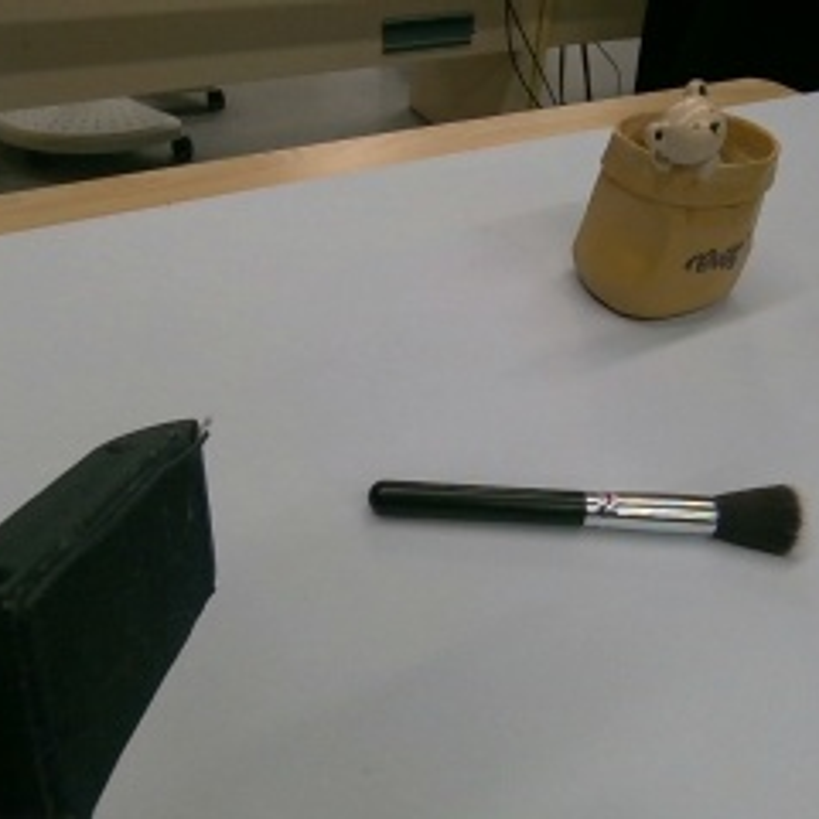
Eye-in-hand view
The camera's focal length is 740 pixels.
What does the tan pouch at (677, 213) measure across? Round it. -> About 7 cm.
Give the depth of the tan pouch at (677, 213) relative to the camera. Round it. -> About 32 cm.
